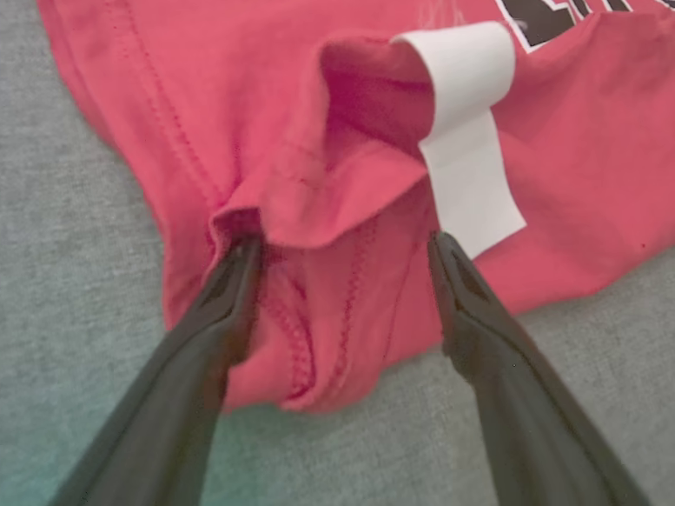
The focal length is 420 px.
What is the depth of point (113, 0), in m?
0.109
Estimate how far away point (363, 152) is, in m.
0.102
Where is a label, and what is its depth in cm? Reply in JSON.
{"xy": [468, 142], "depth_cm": 10.4}
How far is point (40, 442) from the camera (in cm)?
7.8
